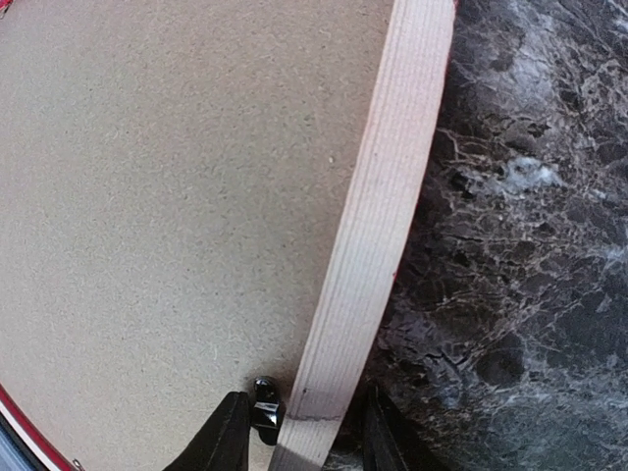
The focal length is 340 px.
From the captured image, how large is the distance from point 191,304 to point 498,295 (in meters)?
0.102

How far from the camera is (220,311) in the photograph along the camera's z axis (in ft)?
0.372

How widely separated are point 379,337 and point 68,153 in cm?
16.3

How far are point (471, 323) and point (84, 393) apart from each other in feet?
0.621

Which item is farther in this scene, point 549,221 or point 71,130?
point 71,130

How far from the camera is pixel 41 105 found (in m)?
0.145

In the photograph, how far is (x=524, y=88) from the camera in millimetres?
76

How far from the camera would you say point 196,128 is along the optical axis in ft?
0.368

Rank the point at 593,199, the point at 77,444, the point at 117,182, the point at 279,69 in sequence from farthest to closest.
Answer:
the point at 77,444 > the point at 117,182 > the point at 279,69 > the point at 593,199

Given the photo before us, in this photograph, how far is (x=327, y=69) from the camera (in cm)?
9.8

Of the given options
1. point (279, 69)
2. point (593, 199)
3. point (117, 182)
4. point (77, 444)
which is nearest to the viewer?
point (593, 199)

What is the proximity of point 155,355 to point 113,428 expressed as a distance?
69mm

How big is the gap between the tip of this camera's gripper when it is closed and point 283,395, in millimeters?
17

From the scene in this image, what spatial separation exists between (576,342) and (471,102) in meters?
0.078

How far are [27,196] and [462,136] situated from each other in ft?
0.715

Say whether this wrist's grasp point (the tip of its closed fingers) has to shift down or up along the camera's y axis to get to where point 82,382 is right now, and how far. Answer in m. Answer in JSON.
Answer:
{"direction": "down", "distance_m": 0.027}

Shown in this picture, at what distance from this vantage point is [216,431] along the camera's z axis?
2.71 inches

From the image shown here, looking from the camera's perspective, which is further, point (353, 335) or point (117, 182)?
point (117, 182)

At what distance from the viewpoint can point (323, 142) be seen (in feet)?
0.329

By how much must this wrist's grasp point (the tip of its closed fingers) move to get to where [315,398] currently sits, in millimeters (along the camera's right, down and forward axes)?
(3, -2, 1)

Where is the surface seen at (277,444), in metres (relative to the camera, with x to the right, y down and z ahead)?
(-0.010, 0.072, 0.100)

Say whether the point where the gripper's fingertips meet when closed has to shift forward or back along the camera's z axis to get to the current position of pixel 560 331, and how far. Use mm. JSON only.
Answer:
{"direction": "back", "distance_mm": 17}

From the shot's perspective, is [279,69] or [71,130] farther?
[71,130]

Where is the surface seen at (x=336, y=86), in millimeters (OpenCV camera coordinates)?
(10, -47, 98)

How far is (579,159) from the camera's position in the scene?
7.2 cm

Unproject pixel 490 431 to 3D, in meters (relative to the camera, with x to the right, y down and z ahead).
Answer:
(0.059, 0.062, 0.084)

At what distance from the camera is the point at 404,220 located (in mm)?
86
